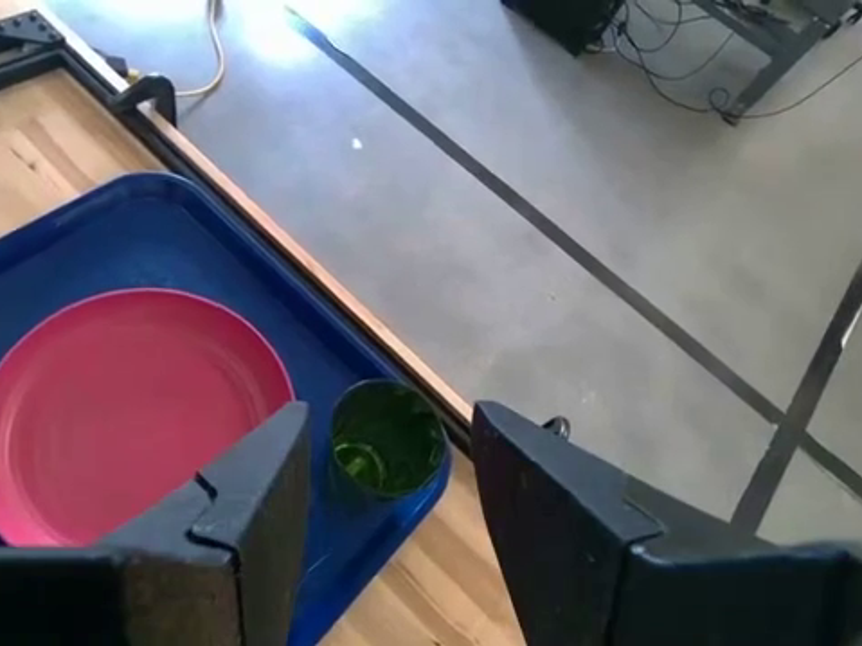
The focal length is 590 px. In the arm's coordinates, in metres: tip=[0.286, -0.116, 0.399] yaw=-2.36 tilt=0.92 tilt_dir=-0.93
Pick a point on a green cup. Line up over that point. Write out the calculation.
Green cup: pixel (384, 441)
Going straight down, the gripper lands at: (264, 616)
Gap right in the picture ≈ 0.084 m
Gap up in the picture ≈ 0.125 m
Picture right, in the arm's axes = (cos(yaw), sin(yaw)) = (cos(-2.36), sin(-2.36)) = (-0.710, -0.704)
Picture up, in the arm's axes = (-sin(yaw), cos(yaw)) = (0.704, -0.710)
Move = gap right × picture right + gap up × picture up = 0.084 × (-0.710, -0.704) + 0.125 × (0.704, -0.710) = (0.028, -0.148) m
New position = tip + move = (0.286, -0.116) + (0.028, -0.148) = (0.314, -0.264) m
Length of the move = √(0.028² + (-0.148)²) = 0.151 m
Lined up before moving (within 0.02 m)? 0.151 ≥ 0.02, so no
